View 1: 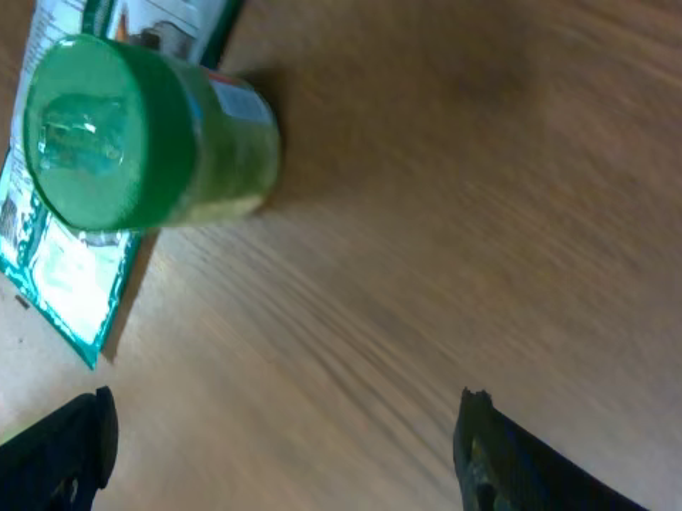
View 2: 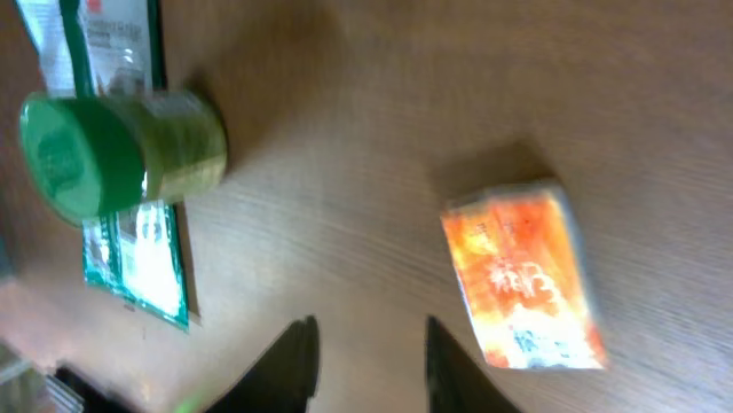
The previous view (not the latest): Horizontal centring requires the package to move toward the right.
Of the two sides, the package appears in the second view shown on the right.
